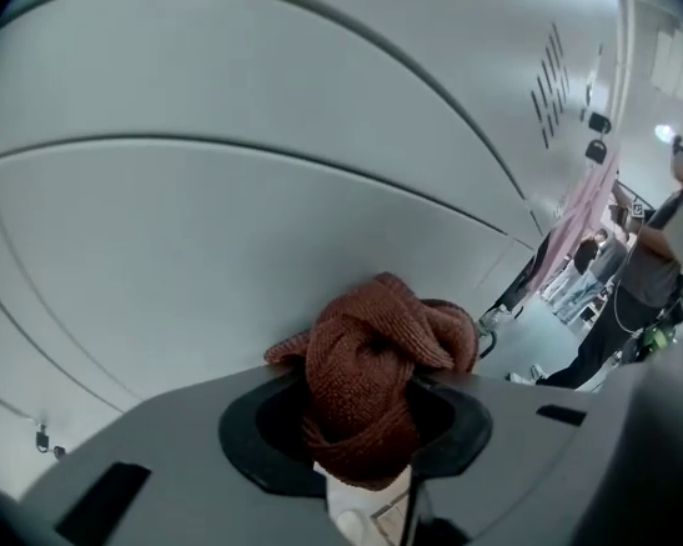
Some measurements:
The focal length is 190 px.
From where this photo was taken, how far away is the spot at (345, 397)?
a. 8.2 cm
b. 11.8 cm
a

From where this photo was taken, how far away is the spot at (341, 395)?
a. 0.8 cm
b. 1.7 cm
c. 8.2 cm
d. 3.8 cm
c

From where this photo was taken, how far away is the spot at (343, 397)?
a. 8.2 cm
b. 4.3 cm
a

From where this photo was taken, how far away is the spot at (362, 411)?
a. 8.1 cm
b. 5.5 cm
a

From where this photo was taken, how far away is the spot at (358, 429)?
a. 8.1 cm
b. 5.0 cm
a

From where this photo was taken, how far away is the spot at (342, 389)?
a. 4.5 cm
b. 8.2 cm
b

